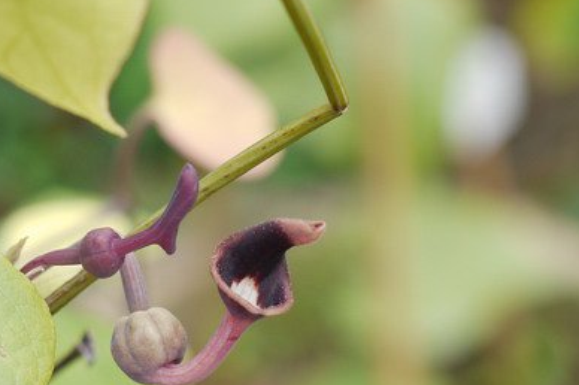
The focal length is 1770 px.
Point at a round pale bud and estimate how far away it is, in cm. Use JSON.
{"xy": [148, 342], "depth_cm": 20.8}
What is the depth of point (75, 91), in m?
0.205
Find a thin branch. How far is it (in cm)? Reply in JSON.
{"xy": [214, 185], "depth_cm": 21.1}
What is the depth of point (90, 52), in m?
0.204
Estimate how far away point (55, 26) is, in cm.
20.2
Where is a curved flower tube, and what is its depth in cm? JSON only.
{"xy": [239, 294], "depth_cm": 20.6}
